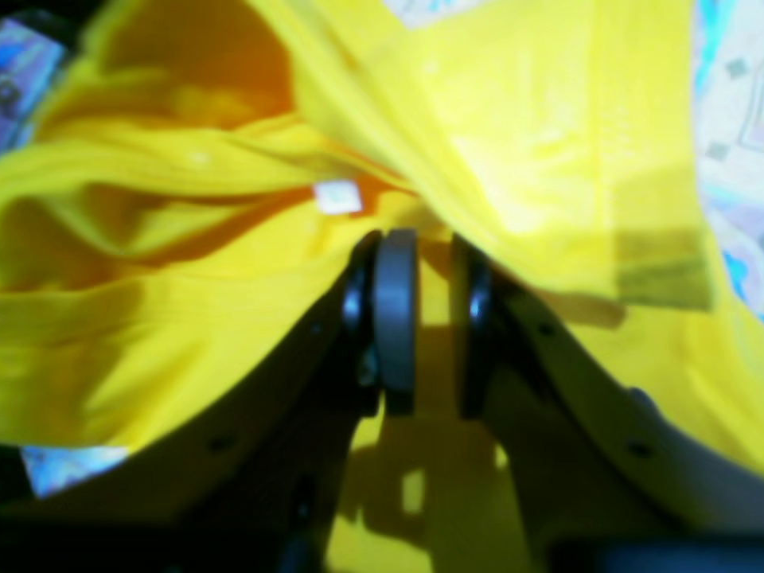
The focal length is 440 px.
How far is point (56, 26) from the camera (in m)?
0.18
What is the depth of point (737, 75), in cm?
15.3
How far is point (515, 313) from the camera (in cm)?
8.7
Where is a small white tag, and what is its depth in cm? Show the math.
Location: (337, 198)
Edge pixels: (316, 198), (359, 194)
Apparent size = sqrt((359 - 316)**2 + (198 - 194)**2) = 43 px
Physical size ~ 1.5 cm
Distance from the camera = focal length * physical size / apparent size = 440 * 1.5 / 43 = 15.3 cm
